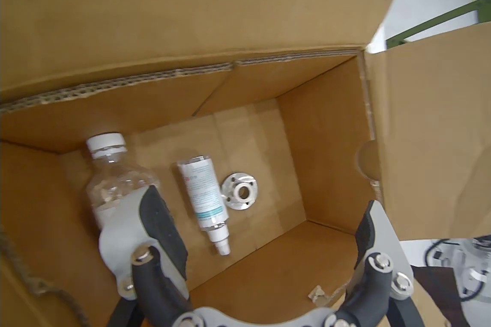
### Tell me the distance from the viewpoint to the small white spray bottle.
1. 464mm
2. 256mm
2.

### Tell me the distance from the viewpoint to the round metal flange.
1. 177mm
2. 556mm
3. 985mm
4. 313mm
4.

### What's the straight distance from the round metal flange at (240, 191) over to the small white spray bottle at (205, 197)?
1. 39mm
2. 69mm
2.

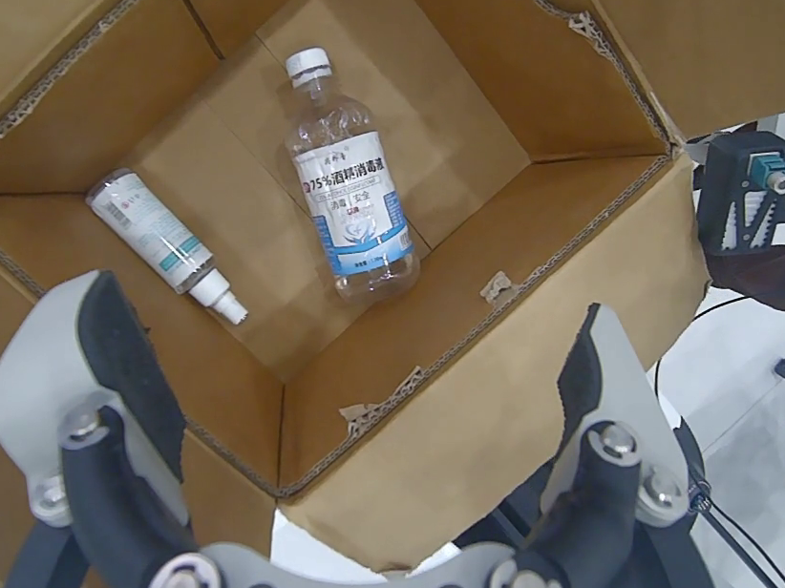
### Tell me the distance from the viewpoint to the small spray tube.
1. 827mm
2. 205mm
3. 519mm
4. 326mm
4.

